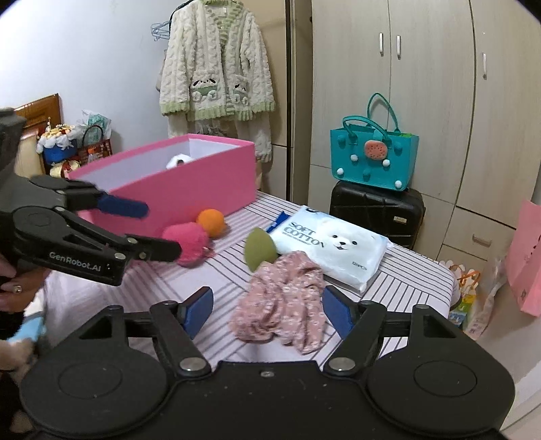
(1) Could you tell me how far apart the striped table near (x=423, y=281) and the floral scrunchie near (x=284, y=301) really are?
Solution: 7.8 in.
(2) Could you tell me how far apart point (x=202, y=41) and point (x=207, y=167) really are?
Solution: 37.5 in.
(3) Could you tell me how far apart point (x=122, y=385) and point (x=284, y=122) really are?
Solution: 56.0 in.
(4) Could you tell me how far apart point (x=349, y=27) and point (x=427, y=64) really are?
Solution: 14.1 in.
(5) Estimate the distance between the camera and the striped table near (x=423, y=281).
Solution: 10.9 in.
